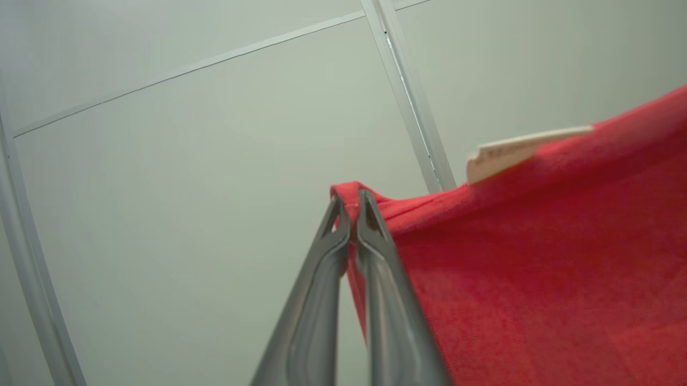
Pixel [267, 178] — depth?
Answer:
489 millimetres
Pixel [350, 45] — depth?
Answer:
526 millimetres
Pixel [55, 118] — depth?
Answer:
422 millimetres
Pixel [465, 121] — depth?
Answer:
571 millimetres
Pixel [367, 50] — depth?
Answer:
533 millimetres
